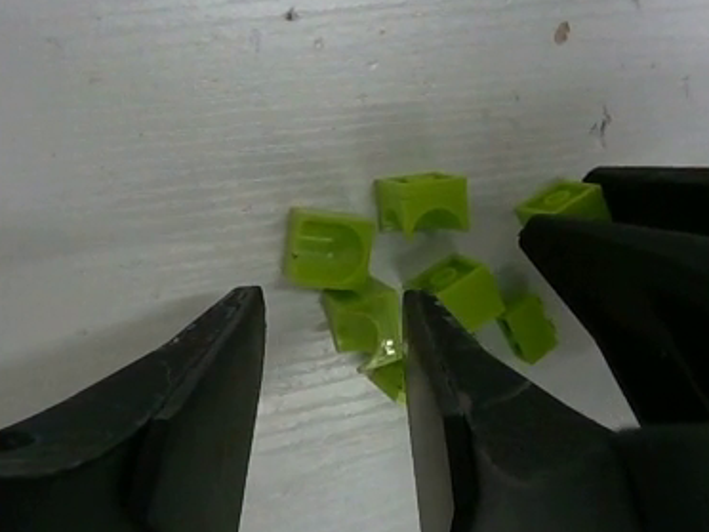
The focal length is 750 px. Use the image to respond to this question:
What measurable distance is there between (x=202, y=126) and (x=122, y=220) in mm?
26

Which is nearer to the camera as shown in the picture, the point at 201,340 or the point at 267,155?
the point at 201,340

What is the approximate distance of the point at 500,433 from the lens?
0.078 metres

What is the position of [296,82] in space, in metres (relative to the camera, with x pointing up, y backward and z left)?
(0.041, -0.164, 0.013)

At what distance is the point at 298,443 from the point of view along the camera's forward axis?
0.590 feet

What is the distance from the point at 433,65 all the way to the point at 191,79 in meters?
0.056

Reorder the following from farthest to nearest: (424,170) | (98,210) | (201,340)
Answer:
(424,170), (98,210), (201,340)

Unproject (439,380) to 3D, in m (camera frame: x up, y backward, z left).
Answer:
(-0.015, -0.097, -0.011)

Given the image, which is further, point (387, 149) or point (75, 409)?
point (387, 149)

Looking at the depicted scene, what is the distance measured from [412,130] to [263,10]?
44mm

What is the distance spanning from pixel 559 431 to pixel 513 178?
116mm

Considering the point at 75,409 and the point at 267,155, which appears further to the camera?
the point at 267,155

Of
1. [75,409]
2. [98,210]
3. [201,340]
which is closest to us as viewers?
[75,409]

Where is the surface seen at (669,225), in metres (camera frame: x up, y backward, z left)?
(0.009, -0.171, -0.073)

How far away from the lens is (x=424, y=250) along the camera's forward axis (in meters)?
0.181

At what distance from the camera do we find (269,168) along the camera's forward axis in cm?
16.5

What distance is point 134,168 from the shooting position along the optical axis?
6.13 inches

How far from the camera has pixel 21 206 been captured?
15.0 cm

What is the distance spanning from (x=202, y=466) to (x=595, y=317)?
98 millimetres

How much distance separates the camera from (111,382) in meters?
0.097

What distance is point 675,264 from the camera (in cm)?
13.3

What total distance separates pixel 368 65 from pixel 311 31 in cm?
1.5

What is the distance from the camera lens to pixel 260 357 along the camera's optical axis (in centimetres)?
15.2
